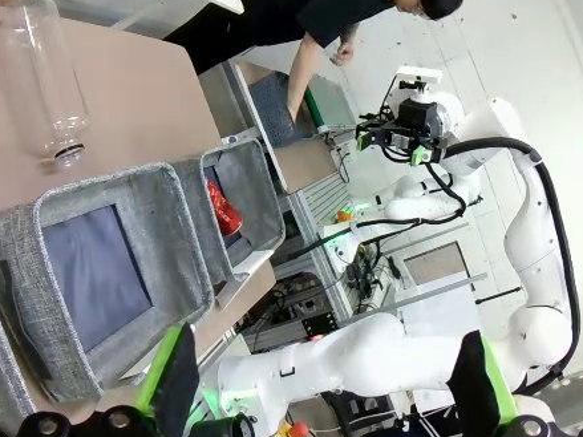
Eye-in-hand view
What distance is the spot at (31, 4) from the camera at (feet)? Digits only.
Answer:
2
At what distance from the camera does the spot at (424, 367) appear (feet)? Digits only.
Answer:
3
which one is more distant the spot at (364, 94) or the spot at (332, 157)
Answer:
spot at (364, 94)
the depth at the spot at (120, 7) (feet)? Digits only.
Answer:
8
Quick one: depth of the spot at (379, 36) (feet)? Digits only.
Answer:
10
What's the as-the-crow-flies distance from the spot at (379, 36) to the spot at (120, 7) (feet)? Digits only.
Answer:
6
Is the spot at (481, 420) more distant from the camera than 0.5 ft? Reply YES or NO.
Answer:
NO.
